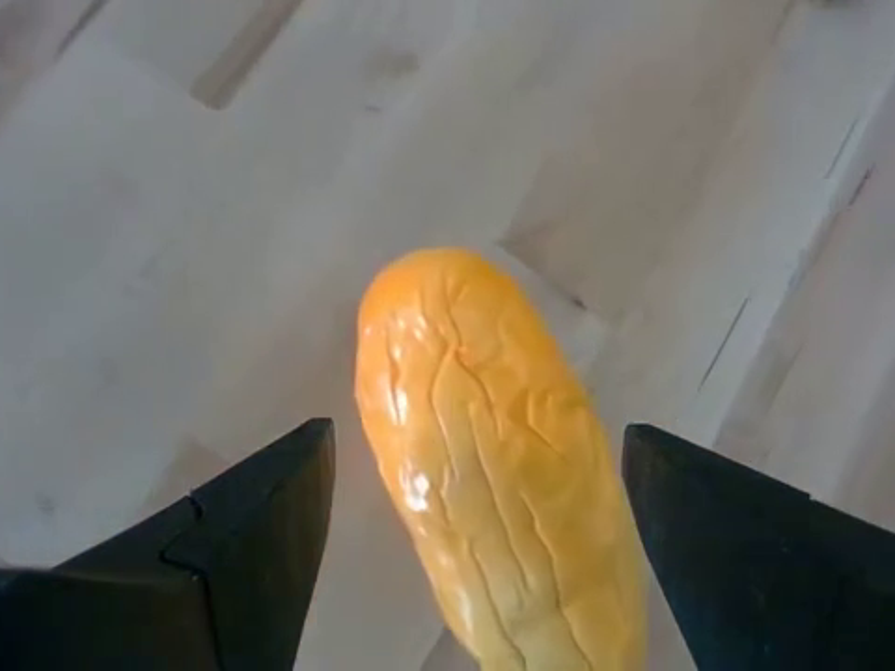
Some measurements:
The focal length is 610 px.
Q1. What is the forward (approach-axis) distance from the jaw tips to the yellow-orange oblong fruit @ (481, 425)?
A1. 1.2 cm

